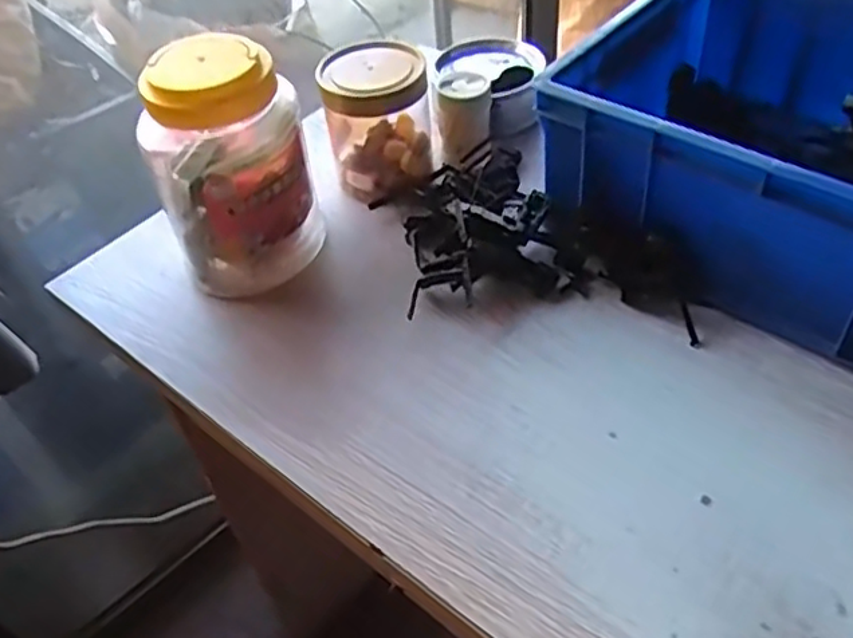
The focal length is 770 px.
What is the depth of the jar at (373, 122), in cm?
62.9
